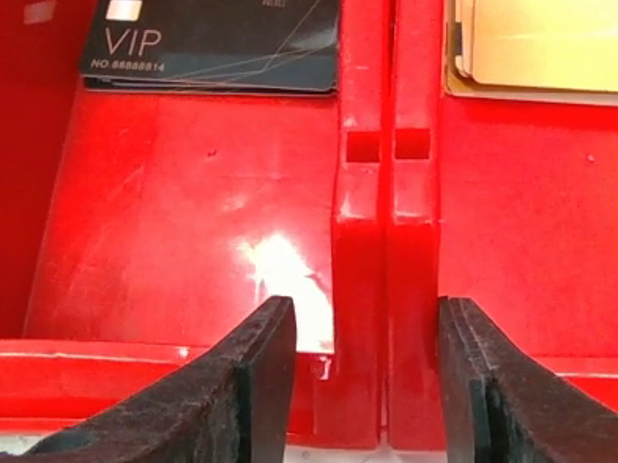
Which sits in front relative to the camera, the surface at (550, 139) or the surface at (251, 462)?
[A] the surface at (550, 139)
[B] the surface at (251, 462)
[B] the surface at (251, 462)
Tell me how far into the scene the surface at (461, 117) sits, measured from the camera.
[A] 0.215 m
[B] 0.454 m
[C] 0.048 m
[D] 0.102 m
[A] 0.215 m
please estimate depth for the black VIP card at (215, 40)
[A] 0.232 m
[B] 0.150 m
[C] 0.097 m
[A] 0.232 m
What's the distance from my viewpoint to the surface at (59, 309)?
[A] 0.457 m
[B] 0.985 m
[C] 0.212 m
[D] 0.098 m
[C] 0.212 m
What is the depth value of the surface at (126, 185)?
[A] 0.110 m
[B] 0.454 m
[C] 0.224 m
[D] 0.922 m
[C] 0.224 m
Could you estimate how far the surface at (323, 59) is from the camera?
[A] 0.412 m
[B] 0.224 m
[B] 0.224 m
